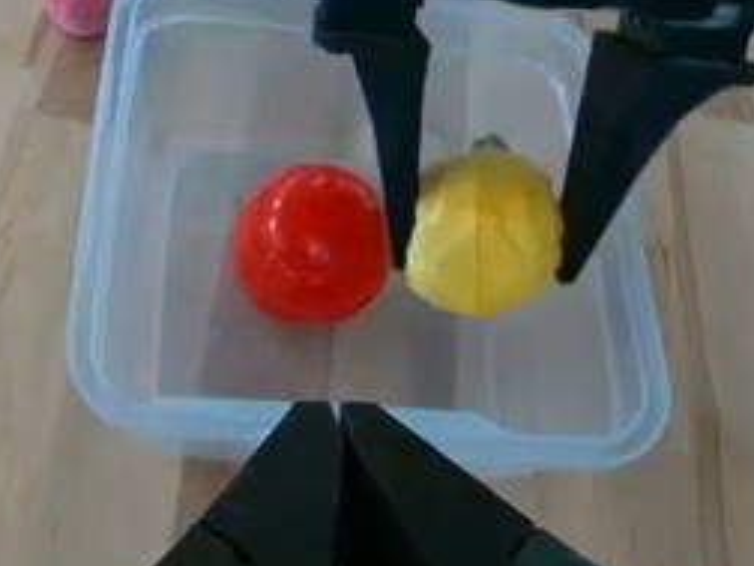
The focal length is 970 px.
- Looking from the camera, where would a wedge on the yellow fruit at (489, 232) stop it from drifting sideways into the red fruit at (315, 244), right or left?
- left
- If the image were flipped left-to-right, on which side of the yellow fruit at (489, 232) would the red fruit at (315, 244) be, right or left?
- right
